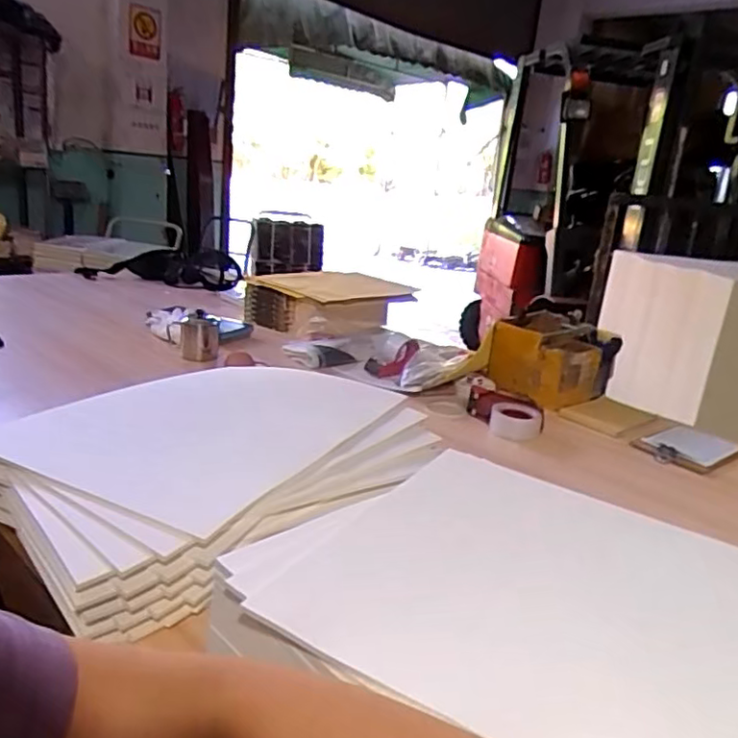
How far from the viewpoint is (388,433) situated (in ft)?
3.031

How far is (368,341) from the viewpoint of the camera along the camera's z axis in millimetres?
1584

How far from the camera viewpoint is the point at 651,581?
1.927 ft

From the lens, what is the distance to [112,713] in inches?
12.12

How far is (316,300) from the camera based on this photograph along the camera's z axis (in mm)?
1645

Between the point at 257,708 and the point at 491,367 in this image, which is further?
the point at 491,367

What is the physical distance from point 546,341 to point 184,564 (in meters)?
0.993

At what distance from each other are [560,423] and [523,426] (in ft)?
0.411

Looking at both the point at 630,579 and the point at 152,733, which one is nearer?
the point at 152,733

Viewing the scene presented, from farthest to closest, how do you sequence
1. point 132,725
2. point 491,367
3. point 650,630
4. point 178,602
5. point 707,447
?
point 491,367 > point 707,447 > point 178,602 > point 650,630 > point 132,725

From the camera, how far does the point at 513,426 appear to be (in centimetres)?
120.3

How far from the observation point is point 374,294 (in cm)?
178.2

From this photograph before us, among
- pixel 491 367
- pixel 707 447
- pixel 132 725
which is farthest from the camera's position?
pixel 491 367

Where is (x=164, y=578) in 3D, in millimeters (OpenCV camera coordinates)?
(-197, 203, 610)

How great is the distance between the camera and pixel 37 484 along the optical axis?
0.688 m

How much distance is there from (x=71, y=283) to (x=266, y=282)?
0.760 meters

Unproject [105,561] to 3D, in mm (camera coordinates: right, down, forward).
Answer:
(-248, 181, 593)

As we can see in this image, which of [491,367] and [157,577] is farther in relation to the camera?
[491,367]

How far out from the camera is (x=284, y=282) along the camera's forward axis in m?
1.811

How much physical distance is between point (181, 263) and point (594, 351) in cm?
154.2

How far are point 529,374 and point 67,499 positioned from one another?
0.989 metres

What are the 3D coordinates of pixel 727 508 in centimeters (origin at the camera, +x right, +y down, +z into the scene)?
(58.6, 22.8, 103.1)

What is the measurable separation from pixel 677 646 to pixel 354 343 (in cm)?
113.1
